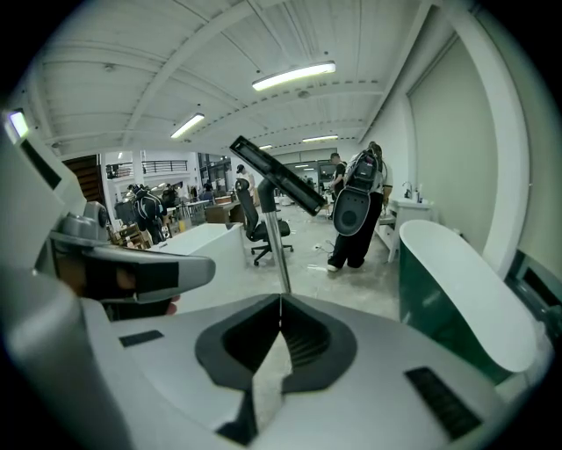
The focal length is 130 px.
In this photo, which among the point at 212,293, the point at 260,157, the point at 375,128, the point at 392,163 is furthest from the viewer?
the point at 375,128

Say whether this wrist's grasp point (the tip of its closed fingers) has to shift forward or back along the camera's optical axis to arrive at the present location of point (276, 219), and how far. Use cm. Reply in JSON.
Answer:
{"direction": "forward", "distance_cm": 22.4}

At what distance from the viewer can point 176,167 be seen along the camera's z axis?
4.127 m

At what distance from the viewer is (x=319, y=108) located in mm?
2598

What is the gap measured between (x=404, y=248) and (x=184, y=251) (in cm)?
172.4

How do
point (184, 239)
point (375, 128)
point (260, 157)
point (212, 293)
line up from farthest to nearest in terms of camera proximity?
1. point (375, 128)
2. point (184, 239)
3. point (212, 293)
4. point (260, 157)

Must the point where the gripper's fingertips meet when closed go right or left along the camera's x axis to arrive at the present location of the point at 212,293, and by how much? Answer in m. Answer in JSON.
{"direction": "left", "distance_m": 0.674}

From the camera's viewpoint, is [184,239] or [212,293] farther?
[184,239]

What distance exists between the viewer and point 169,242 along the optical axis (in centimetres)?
127.3

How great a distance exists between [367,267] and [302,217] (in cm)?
255.7

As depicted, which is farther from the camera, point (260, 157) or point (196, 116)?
point (196, 116)

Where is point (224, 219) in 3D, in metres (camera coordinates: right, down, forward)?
(-1.110, -0.144, 2.427)

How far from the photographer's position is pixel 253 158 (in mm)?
289

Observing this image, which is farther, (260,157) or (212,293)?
(212,293)

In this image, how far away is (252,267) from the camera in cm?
166.8

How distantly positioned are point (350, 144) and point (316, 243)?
416.0cm

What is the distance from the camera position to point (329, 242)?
2.178 metres

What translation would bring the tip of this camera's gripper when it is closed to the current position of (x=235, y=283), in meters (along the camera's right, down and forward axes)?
(-0.517, 0.589, 1.284)

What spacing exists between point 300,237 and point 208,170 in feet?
14.434

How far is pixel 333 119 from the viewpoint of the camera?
319.4 cm

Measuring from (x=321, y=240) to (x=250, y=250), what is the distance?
1.239 meters

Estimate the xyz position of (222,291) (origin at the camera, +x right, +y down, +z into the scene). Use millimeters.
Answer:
(-630, 685, 1257)

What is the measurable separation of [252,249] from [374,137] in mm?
4216

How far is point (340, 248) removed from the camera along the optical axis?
1.385 metres

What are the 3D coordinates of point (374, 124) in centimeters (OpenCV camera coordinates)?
(252.9, -280.5, 264.7)

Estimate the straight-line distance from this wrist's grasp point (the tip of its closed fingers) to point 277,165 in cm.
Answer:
26.1

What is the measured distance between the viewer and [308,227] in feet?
9.841
